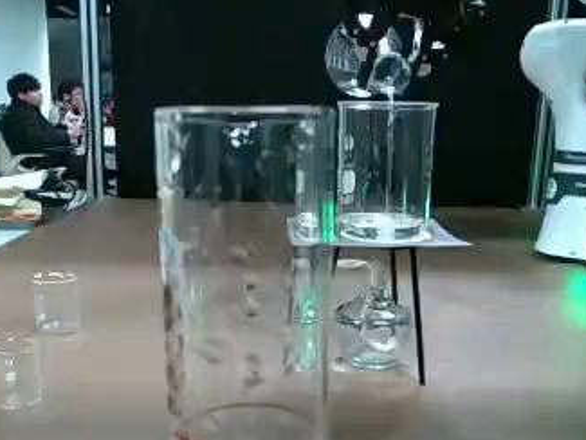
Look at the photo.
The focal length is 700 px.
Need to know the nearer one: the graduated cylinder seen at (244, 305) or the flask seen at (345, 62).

graduated cylinder

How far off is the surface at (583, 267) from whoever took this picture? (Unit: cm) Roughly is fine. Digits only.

114

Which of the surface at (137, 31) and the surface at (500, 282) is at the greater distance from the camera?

surface at (137, 31)

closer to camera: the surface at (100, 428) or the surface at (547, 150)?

surface at (100, 428)

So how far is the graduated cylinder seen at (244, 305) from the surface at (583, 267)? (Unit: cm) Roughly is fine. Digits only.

114

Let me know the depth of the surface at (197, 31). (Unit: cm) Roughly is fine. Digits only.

180

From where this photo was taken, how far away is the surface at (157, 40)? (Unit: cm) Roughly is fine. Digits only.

180

